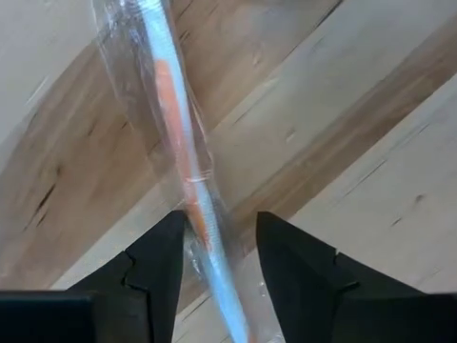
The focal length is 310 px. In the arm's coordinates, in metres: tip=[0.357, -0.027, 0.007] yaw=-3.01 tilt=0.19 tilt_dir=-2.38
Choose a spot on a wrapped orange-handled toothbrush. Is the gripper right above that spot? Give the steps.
Wrapped orange-handled toothbrush: pixel (182, 143)
Going straight down, the gripper lands at: (219, 227)
Error right in the image ≈ -0.014 m
Error up in the image ≈ 0.031 m
Image right, in the arm's axes = (cos(yaw), sin(yaw)) = (cos(-3.01), sin(-3.01)) = (-0.991, -0.131)
Image up, in the arm's axes = (-sin(yaw), cos(yaw)) = (0.131, -0.991)
Move = error right * image right + error up * image up = -0.014 * (-0.991, -0.131) + 0.031 * (0.131, -0.991) = (0.018, -0.029) m
New position = tip + move = (0.357, -0.027) + (0.018, -0.029) = (0.375, -0.056) m
Distance to move = sqrt(0.018^2 + (-0.029)^2) = 0.034 m
Lined up (within 0.02 m)? 0.034 >= 0.02, so no
